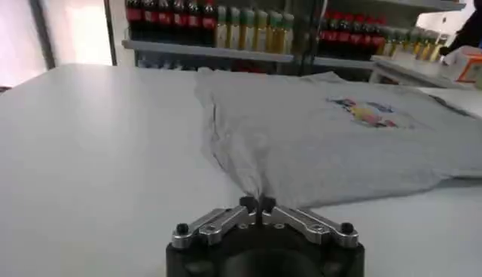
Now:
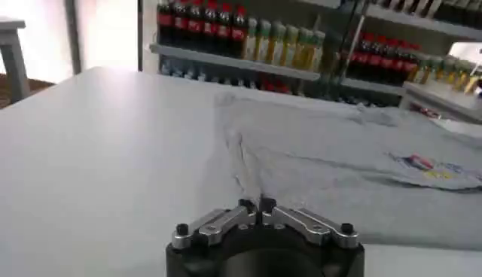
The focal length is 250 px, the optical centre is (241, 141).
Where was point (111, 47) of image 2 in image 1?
[85, 47]
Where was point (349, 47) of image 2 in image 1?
[316, 27]
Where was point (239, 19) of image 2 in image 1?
[208, 7]
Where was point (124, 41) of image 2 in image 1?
[97, 39]
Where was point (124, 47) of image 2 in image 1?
[98, 46]
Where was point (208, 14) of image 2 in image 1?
[177, 5]
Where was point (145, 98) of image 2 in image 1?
[113, 89]
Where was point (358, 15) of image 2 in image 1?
out of view
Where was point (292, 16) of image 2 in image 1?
out of view
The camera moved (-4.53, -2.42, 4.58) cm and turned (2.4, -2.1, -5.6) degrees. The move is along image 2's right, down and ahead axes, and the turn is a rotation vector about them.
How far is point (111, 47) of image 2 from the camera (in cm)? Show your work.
In image 1: (85, 47)
Lens distortion: small
With the camera's turn undone = (85, 47) rotated by (-2.4, 2.1, 5.6) degrees = (109, 47)
Parallax in x = 109 - 111 = -2 px, too small to triangulate
Depth by eye ≈ 178.7 cm
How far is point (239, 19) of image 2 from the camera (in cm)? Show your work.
In image 1: (208, 7)
Lens distortion: small
With the camera's turn undone = (208, 7) rotated by (-2.4, 2.1, 5.6) degrees = (230, 19)
Parallax in x = 230 - 239 = -9 px, too small to triangulate
Depth by eye ≈ 121.5 cm
